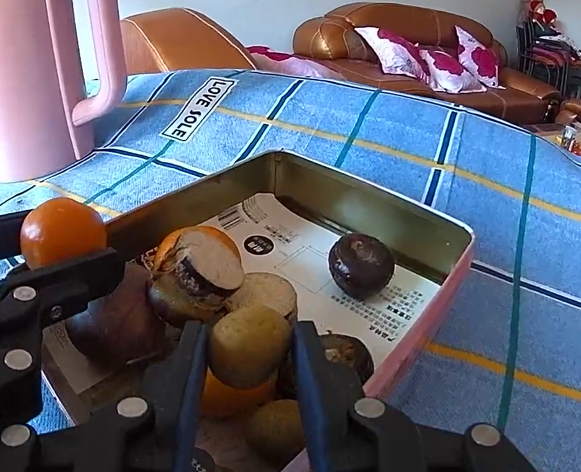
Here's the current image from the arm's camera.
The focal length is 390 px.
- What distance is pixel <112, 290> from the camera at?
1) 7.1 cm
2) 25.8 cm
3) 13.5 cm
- 3) 13.5 cm
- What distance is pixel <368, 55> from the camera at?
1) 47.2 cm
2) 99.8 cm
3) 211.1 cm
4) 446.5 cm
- 3) 211.1 cm
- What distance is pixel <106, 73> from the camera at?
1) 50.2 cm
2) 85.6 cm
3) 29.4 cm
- 3) 29.4 cm
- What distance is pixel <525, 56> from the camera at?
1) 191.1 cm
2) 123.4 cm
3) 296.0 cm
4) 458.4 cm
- 3) 296.0 cm
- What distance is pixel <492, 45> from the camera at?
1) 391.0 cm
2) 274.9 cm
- 2) 274.9 cm
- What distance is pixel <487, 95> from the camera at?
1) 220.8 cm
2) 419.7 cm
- 1) 220.8 cm
